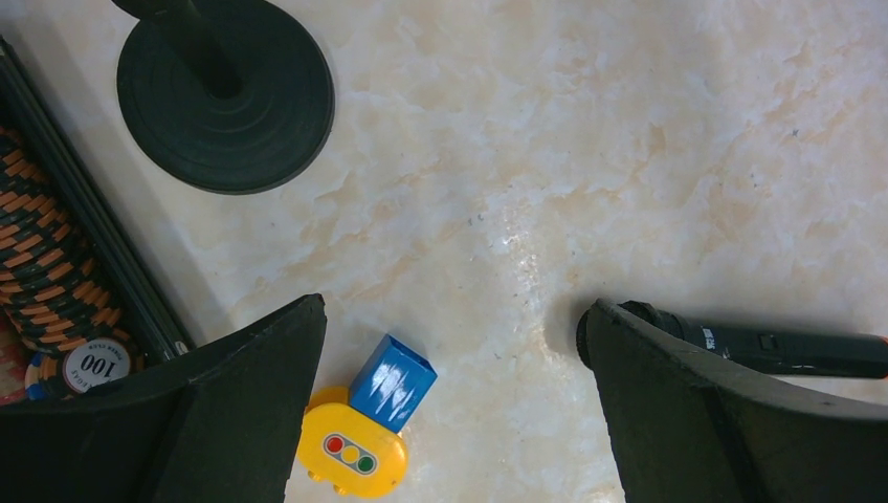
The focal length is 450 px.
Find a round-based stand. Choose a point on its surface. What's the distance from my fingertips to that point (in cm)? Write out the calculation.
Where the fingertips would meet: pixel (451, 310), depth: about 14.9 cm
Round-based stand: pixel (236, 144), depth: about 23.8 cm
Forward = object depth - fingertip depth = 23.8 - 14.9 = 8.9 cm
Right of the fingertips: about -11.4 cm
Down from the fingertips: about -7.6 cm
Total distance = sqrt(forward^2 + right^2 + down^2) = sqrt(8.9^2 + (-11.4)^2 + (-7.6)^2) = 16.3 cm
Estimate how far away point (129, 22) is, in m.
0.243
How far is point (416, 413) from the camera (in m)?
0.276
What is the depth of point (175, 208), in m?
0.248
